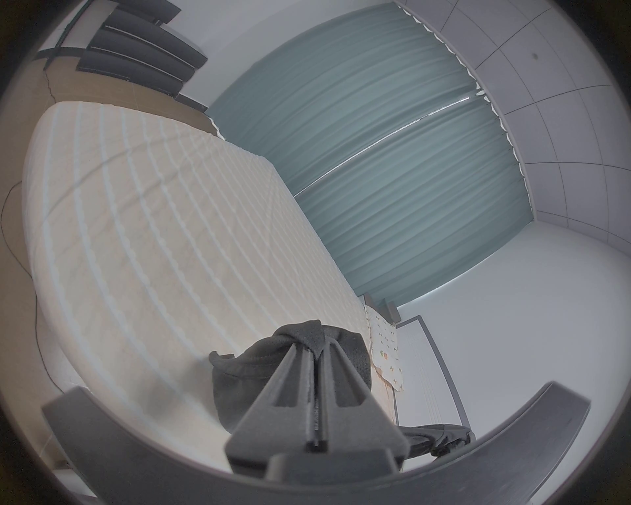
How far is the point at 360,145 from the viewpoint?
1.423 meters

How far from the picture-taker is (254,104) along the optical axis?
1445 millimetres

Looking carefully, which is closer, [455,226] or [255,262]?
[255,262]

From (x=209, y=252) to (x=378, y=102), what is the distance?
1893 mm

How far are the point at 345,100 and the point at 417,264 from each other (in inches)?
72.17

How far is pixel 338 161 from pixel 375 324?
1510 mm

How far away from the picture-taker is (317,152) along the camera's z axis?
1.517 meters

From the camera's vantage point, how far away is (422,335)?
1274mm

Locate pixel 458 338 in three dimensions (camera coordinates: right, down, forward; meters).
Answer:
(1.168, 0.697, 1.033)

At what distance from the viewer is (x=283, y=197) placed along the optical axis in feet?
3.784

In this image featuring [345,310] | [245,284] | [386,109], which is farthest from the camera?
[386,109]

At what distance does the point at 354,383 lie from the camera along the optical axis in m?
0.054

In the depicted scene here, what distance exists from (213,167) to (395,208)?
5.069 feet

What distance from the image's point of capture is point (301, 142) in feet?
4.963

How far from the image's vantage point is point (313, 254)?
3.610 feet

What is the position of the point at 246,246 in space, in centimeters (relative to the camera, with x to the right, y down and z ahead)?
(-22.8, -1.9, 55.2)

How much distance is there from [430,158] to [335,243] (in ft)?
4.246

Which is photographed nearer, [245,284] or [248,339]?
[248,339]

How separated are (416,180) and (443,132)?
60.1 centimetres

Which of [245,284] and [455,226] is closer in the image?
[245,284]

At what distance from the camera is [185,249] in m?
0.339

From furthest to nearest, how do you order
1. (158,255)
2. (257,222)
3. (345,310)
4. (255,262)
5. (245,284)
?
1. (345,310)
2. (257,222)
3. (255,262)
4. (245,284)
5. (158,255)

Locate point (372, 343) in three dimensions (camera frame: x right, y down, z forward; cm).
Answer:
(41.6, 65.6, 111.0)
